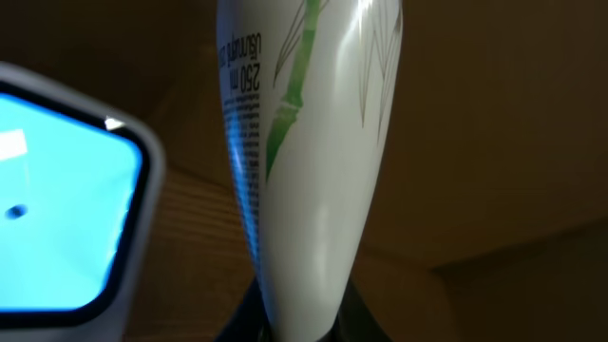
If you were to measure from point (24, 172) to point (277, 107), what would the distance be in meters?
0.11

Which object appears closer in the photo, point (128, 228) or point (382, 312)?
point (128, 228)

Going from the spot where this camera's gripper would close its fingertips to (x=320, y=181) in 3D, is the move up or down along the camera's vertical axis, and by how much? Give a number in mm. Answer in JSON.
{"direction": "up", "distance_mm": 33}

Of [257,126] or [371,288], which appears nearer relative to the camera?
[257,126]

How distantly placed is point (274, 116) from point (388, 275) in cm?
46.7

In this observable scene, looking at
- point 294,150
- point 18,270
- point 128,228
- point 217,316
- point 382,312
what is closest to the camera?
point 294,150

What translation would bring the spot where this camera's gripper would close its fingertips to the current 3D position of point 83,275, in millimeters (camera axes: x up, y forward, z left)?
(-6, 24, 85)

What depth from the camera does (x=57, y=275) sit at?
0.372 feet

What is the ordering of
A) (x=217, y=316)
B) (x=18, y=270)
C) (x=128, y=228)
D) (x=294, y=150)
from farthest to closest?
(x=217, y=316)
(x=128, y=228)
(x=18, y=270)
(x=294, y=150)

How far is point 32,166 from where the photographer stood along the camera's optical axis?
115 millimetres

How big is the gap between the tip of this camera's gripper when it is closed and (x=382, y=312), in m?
0.37

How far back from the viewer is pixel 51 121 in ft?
0.41

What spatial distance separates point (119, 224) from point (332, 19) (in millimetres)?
125

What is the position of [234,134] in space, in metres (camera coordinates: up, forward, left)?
(0.008, 0.067, 0.015)

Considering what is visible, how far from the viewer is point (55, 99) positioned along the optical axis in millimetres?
127

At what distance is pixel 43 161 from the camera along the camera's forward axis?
0.385ft

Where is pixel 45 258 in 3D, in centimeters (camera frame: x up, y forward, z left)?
(-3.3, 11.2, 9.4)

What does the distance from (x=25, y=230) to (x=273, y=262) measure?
104 mm

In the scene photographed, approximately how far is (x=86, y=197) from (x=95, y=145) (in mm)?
23

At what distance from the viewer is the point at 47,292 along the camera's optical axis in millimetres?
110

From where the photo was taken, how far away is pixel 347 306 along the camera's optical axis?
0.07 meters

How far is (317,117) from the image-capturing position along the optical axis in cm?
5.7

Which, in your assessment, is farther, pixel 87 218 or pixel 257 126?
pixel 87 218

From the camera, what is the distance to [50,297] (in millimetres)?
111

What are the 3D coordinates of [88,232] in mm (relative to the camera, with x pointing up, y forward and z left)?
(-25, 124, 86)

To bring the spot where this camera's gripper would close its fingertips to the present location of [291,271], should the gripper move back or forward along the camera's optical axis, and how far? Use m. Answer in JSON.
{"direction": "back", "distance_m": 0.034}
